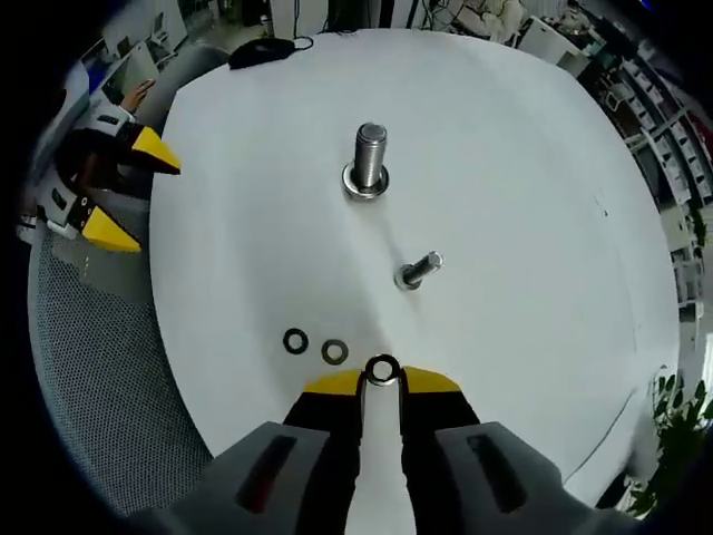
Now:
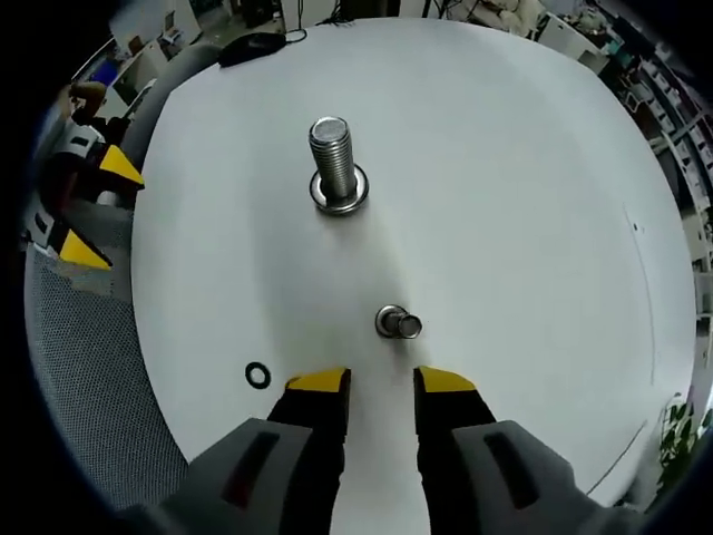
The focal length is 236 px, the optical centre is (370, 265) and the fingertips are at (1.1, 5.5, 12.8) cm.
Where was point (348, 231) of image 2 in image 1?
[370, 215]
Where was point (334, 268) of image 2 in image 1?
[361, 243]
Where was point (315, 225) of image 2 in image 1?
[342, 209]
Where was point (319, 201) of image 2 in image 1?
[350, 187]
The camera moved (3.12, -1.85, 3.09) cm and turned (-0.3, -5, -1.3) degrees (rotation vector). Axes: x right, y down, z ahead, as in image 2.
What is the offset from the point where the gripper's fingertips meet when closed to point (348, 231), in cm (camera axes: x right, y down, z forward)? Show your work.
Same point in image 1: (370, 215)
Lens distortion: small
Corrected for the turn = (370, 215) rotated by (0.3, 5, 1.3) degrees = (392, 214)
Shift in x = 392 − 348 = 44 px
Pixels from centre = 392 − 370 = 22 px
Depth = (focal length × move right − pixels from centre × move ahead) ÷ shift = (236 × 3.12 − 22 × 3.09) ÷ 44 = (736.32 − 67.98) ÷ 44 = 668.34 ÷ 44 = 15.2 cm
Right of the camera = (x − centre x) × depth ÷ focal length = (348 − 370) × 15.2 ÷ 236 = -1.4 cm
Down from the camera = (y − centre y) × depth ÷ focal length = (231 − 265) × 15.2 ÷ 236 = -2.2 cm
From the fingertips = (right, down, depth) − fingertips = (-1.4, -2.2, 15.2) − (1.1, 5.5, 12.8) = (-2.5, -7.7, 2.4) cm
Is that point where the fingertips would close? no
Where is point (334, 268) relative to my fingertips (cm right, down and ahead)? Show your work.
Same point in image 1: (361, 243)
Lens distortion: small
Corrected for the turn = (361, 243) rotated by (0.3, 5, 1.3) degrees = (382, 242)
Shift in x = 382 − 334 = 48 px
Pixels from centre = 382 − 370 = 12 px
Depth = (focal length × move right − pixels from centre × move ahead) ÷ shift = (236 × 3.12 − 12 × 3.09) ÷ 48 = (736.32 − 37.08) ÷ 48 = 699.24 ÷ 48 = 14.6 cm
Right of the camera = (x − centre x) × depth ÷ focal length = (334 − 370) × 14.6 ÷ 236 = -2.2 cm
Down from the camera = (y − centre y) × depth ÷ focal length = (268 − 265) × 14.6 ÷ 236 = 0.2 cm
From the fingertips = (right, down, depth) − fingertips = (-2.2, 0.2, 14.6) − (1.1, 5.5, 12.8) = (-3.3, -5.3, 1.8) cm
Is that point where the fingertips would close? no
